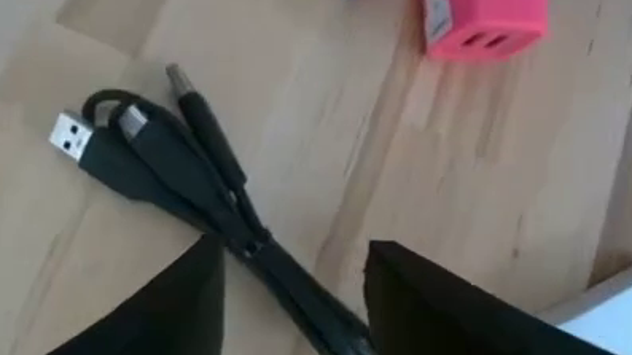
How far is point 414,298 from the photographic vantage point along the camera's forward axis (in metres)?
0.08

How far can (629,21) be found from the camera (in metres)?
0.22

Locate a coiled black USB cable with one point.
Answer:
[209, 202]

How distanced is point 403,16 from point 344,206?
7.4 centimetres

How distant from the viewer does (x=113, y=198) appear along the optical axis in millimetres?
157

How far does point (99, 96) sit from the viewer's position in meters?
0.16

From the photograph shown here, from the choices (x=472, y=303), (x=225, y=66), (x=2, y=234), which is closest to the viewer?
(x=472, y=303)

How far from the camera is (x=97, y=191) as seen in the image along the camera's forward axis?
0.510 ft

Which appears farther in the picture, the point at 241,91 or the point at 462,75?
the point at 462,75

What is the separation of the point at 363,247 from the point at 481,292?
9.6cm

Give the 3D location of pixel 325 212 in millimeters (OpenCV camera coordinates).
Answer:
(3, 12, 175)

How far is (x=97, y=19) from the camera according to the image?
16.2 centimetres

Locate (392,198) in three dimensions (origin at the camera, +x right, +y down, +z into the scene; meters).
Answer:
(0.025, 0.007, 0.182)

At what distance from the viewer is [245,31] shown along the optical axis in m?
0.18

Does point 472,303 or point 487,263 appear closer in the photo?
point 472,303

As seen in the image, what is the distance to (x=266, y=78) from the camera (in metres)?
0.18

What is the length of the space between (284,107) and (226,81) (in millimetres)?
21

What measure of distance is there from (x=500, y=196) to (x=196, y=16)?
124 mm
